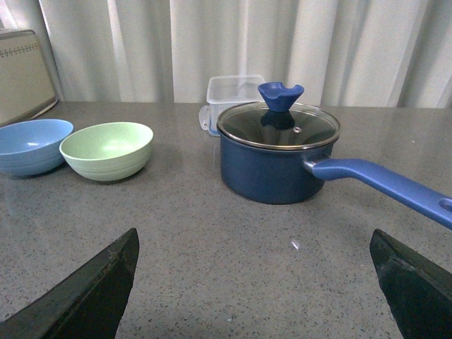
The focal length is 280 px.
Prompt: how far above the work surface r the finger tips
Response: ~17 cm.

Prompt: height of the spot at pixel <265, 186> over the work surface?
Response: ~3 cm.

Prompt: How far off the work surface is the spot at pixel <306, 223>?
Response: ~0 cm.

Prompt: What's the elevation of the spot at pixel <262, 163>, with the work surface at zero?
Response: ~6 cm.

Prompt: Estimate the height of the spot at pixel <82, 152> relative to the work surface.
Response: ~3 cm.

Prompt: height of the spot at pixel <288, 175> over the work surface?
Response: ~5 cm.

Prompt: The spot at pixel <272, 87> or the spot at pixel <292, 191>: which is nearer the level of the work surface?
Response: The spot at pixel <292, 191>.

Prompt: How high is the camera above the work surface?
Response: ~24 cm.

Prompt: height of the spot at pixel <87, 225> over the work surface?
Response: ~0 cm.

